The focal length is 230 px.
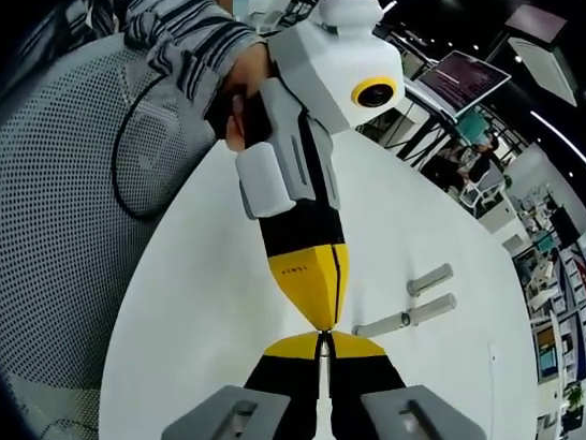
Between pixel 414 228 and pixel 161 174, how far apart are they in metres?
0.388

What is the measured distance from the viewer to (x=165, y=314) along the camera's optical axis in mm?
144

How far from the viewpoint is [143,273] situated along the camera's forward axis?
6.03 inches

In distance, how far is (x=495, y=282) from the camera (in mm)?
430

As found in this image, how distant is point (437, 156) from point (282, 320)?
7.879 feet

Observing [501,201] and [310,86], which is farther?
[501,201]

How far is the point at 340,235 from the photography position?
0.448 ft

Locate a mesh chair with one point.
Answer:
[53,239]

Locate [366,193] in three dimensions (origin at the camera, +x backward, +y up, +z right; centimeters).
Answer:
(-34.9, 4.3, 11.7)

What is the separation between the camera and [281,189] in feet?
0.307

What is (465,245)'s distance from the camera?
437mm

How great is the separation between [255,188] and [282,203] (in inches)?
0.54

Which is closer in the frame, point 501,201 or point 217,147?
point 217,147

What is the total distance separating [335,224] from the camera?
0.136 metres

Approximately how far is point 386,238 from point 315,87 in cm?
25.6

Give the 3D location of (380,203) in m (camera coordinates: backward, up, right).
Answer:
(-0.353, 0.028, 0.142)

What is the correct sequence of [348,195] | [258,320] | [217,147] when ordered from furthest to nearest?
1. [348,195]
2. [217,147]
3. [258,320]

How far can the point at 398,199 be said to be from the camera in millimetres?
390
